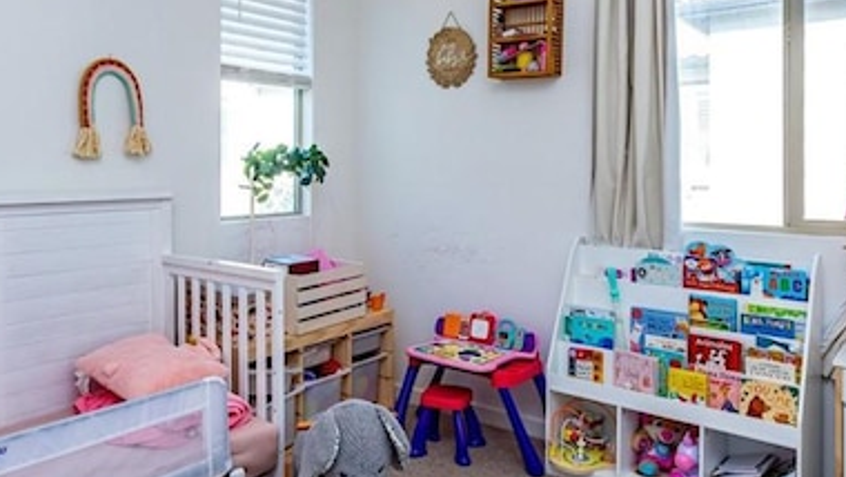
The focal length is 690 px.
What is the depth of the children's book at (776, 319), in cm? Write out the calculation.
Opposite edges: (739, 317), (805, 325)
Actual span ≈ 23.0 cm
Apparent span = sqrt((805 - 739)^2 + (325 - 317)^2) = 66 px
Distance = focal length * actual span / apparent span = 690 * 23.0 / 66 = 240.5 cm
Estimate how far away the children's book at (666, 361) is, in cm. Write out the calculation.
Opposite edges: (663, 335), (663, 396)
Actual span ≈ 22.2 cm
Apparent span = 396 - 335 = 61 px
Distance = focal length * actual span / apparent span = 690 * 22.2 / 61 = 251.1 cm
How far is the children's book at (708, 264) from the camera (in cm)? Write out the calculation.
Opposite edges: (681, 268), (741, 268)
Actual span ≈ 22.1 cm
Apparent span = 741 - 681 = 60 px
Distance = focal length * actual span / apparent span = 690 * 22.1 / 60 = 254.2 cm
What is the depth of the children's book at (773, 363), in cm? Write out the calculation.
Opposite edges: (744, 358), (802, 369)
Actual span ≈ 19.7 cm
Apparent span = sqrt((802 - 744)^2 + (369 - 358)^2) = 59 px
Distance = focal length * actual span / apparent span = 690 * 19.7 / 59 = 230.4 cm
